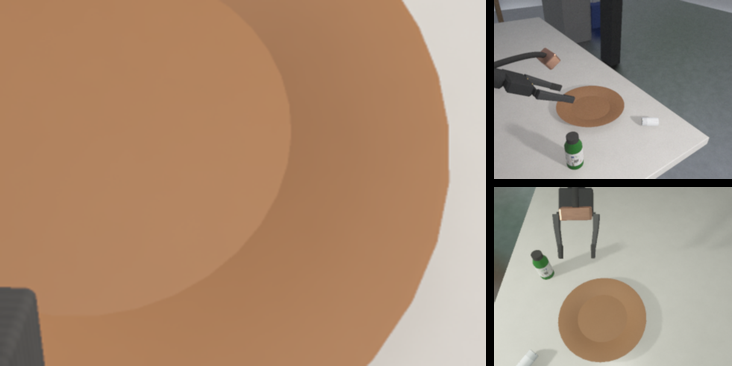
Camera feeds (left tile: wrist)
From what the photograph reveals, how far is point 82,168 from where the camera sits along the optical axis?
0.241m

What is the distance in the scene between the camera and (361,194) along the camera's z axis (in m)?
0.236

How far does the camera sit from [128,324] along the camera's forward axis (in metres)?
0.220

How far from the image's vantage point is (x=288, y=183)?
0.243 metres

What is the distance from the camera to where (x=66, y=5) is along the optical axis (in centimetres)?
26.8

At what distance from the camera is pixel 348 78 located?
0.837 ft

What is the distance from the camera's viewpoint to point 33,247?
229mm

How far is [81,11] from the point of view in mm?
267
